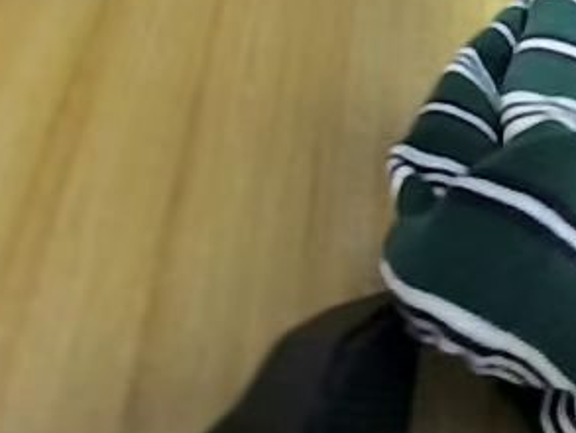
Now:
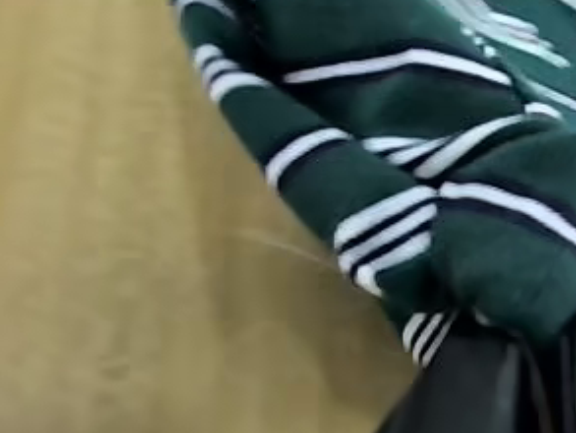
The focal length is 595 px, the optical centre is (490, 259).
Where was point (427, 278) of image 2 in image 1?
on the gripper
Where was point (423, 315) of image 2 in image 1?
on the gripper
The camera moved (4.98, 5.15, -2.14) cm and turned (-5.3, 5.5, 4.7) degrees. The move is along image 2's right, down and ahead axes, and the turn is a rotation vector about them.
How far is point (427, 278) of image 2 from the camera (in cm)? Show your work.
In image 1: it moves with the camera, so can't triangulate
Depth by eye: about 8.7 cm
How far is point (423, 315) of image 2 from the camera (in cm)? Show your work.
In image 1: it moves with the camera, so can't triangulate
Depth by eye: about 8.8 cm
